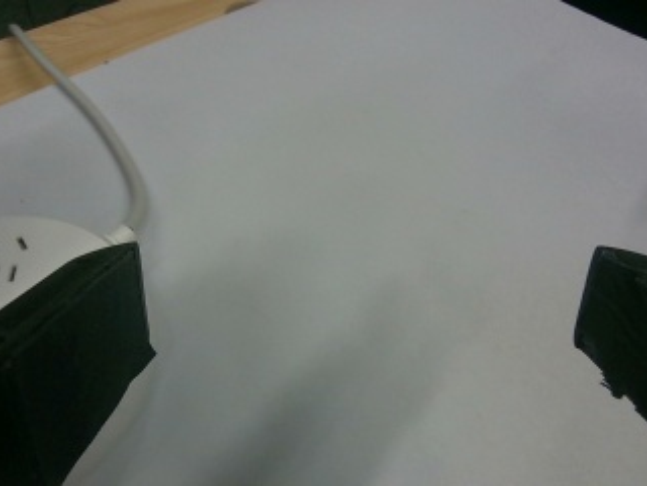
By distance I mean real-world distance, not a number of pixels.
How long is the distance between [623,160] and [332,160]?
211 millimetres

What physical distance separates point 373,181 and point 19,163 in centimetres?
19.9

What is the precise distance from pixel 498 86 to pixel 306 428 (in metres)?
0.29

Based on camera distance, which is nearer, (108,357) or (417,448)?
(108,357)

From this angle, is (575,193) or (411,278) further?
(575,193)

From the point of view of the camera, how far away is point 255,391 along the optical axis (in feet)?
0.61

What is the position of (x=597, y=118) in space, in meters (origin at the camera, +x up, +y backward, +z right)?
(0.095, -0.334, 0.209)

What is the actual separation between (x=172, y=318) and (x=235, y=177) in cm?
9.2

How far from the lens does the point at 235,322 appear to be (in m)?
0.20

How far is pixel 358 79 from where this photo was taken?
32.3 centimetres

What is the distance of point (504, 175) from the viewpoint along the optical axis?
286 mm

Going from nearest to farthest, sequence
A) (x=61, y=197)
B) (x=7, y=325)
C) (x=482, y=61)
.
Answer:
(x=7, y=325)
(x=61, y=197)
(x=482, y=61)

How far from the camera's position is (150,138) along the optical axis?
0.26 meters

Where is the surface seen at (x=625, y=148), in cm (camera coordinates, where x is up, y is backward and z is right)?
(6.8, -31.8, 21.9)

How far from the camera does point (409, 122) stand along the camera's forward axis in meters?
0.30

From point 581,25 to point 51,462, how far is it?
1.676ft

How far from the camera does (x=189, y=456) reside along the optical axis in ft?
0.56

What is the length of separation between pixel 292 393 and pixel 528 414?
10.8 centimetres

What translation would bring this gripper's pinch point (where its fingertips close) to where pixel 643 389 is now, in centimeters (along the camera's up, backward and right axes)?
(-1.7, 4.1, 4.5)

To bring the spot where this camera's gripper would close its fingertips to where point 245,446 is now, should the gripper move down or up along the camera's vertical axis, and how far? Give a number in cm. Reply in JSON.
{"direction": "down", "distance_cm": 7.4}

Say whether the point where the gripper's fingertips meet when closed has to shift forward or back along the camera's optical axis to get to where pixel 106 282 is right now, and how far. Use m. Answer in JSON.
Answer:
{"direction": "back", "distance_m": 0.039}

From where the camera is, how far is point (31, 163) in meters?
0.24

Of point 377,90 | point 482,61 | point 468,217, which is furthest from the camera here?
point 482,61

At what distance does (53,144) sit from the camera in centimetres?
24.8

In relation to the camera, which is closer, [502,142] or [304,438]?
[304,438]

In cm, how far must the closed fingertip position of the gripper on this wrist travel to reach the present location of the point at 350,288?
11.0

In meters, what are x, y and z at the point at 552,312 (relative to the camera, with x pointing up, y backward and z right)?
(-0.037, -0.231, 0.121)
